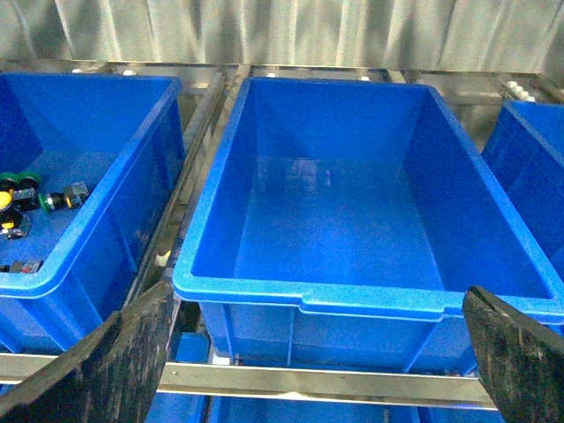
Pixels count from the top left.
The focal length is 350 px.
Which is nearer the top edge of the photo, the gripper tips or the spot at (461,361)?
The gripper tips

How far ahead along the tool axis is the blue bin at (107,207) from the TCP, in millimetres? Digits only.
273

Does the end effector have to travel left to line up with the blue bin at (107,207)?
Yes

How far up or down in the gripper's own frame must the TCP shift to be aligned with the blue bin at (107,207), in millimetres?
down: 123

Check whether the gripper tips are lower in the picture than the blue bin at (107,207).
Yes

